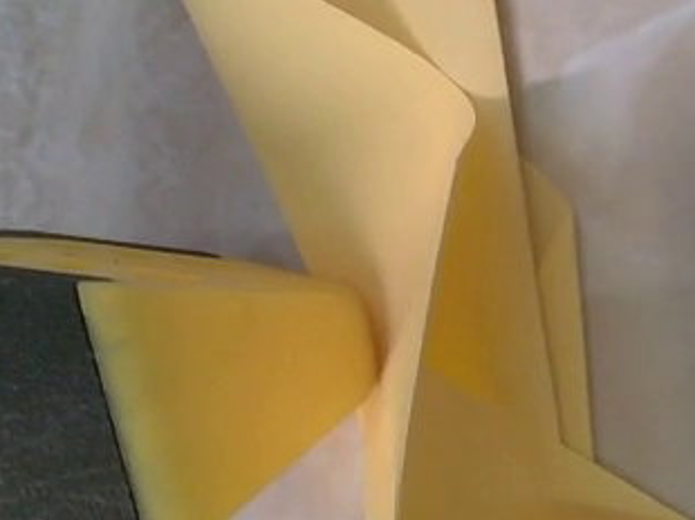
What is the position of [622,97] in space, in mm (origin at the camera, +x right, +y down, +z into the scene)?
(31, -18, 95)

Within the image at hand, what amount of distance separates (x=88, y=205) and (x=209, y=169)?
8.3 cm

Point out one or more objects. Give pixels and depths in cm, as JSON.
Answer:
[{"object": "creased sheet", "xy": [445, 279], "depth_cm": 11.2}]

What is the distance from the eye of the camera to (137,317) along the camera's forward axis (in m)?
0.10

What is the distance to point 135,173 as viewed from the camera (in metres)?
0.23

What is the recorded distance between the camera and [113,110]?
0.24 meters

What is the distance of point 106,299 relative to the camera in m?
0.10

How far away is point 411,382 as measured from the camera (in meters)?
0.11

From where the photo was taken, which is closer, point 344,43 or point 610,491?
point 610,491

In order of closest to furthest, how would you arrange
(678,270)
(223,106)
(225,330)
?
(678,270) → (225,330) → (223,106)

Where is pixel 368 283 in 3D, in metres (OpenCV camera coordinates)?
(0.003, 0.003, 0.127)

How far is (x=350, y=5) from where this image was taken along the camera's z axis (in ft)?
0.45

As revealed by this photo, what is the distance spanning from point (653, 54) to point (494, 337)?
37 millimetres

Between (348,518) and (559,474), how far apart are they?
53 millimetres

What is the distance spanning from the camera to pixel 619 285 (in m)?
0.10

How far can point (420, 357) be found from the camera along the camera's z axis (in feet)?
0.37

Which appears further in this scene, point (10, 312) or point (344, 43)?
point (344, 43)

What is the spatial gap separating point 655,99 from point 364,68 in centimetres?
4.6
